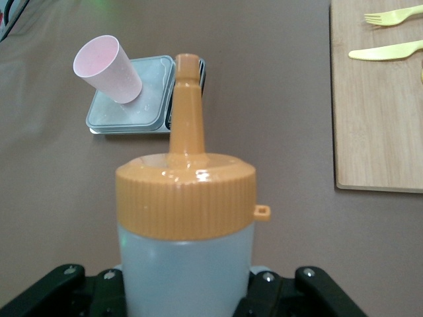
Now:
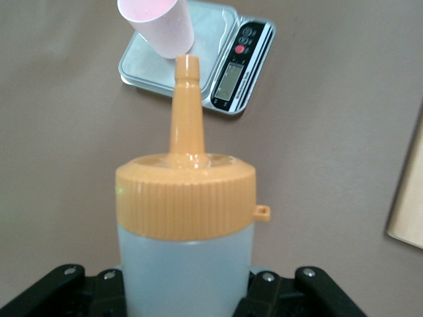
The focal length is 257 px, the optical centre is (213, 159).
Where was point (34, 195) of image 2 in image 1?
[25, 255]
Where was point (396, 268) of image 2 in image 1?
[354, 214]
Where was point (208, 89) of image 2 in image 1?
[161, 117]
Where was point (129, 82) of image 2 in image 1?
[97, 132]
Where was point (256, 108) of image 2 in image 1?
[206, 123]
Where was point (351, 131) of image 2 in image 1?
[285, 117]
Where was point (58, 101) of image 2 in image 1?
[39, 166]
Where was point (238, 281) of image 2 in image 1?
on the gripper
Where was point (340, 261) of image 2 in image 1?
[308, 223]
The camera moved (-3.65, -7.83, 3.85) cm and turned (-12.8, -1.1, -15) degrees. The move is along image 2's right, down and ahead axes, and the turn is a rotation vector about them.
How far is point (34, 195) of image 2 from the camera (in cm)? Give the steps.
Match in image 1: (25, 255)
Lens distortion: small
With the camera's turn undone = (25, 255) rotated by (12.8, 1.1, 15) degrees = (29, 146)
Disparity in y = 146 − 195 = -49 px
Pixels from centre = 146 − 159 = -13 px
Depth = (focal length × move down − pixels from centre × move ahead) ÷ disparity = (257 × (-7.83) − (-13) × 3.85) ÷ (-49) = (-2012.31 − (-50.05)) ÷ (-49) = -1962.26 ÷ (-49) = 40.0 cm
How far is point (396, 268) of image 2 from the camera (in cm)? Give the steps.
Match in image 1: (354, 214)
Lens distortion: small
With the camera's turn undone = (354, 214) rotated by (12.8, 1.1, 15) degrees = (344, 191)
Disparity in y = 191 − 268 = -77 px
Pixels from centre = 191 − 159 = 32 px
Depth = (focal length × move down − pixels from centre × move ahead) ÷ disparity = (257 × (-7.83) − 32 × 3.85) ÷ (-77) = (-2012.31 − 123.2) ÷ (-77) = -2135.51 ÷ (-77) = 27.7 cm
